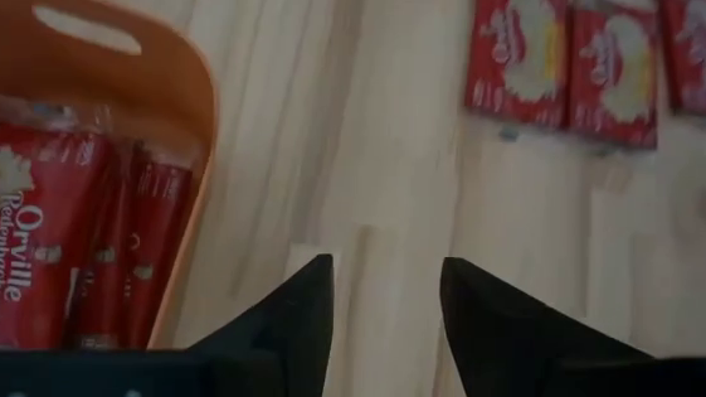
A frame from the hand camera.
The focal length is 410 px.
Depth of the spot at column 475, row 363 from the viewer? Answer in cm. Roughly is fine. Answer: About 8 cm.
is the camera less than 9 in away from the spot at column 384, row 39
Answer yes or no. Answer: No.
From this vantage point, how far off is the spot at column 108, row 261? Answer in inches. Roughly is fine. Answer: Depth: 11 in.
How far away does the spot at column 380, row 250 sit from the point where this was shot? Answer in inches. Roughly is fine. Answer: Maybe 13 in.
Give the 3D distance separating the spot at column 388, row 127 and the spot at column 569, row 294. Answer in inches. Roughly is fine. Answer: approx 9 in
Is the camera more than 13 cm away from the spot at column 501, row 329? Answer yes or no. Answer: No.
